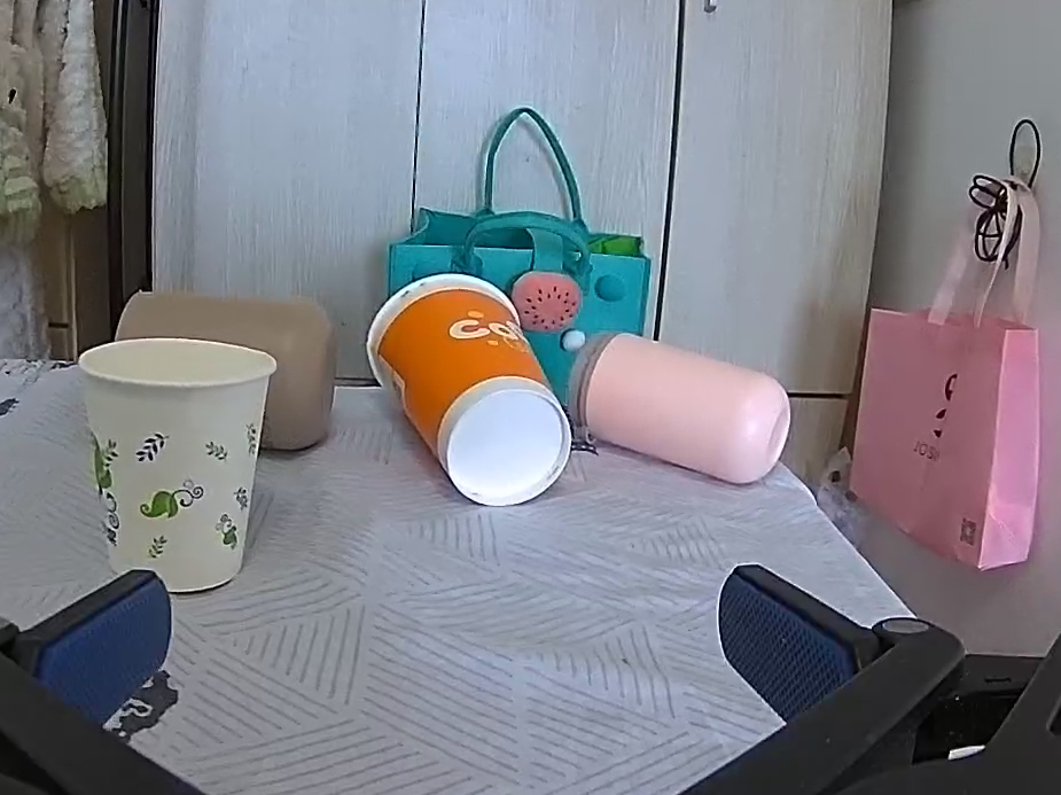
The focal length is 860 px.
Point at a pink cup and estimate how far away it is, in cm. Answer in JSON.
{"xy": [685, 411], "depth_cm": 42.8}
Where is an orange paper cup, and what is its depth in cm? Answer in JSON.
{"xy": [478, 388], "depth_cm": 37.6}
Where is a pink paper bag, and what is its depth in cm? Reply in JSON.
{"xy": [949, 434], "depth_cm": 84.6}
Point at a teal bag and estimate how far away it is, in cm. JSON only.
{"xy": [524, 262], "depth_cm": 93.7}
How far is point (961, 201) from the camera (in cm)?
96.6
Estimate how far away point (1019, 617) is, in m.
0.764
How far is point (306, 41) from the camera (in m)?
1.045
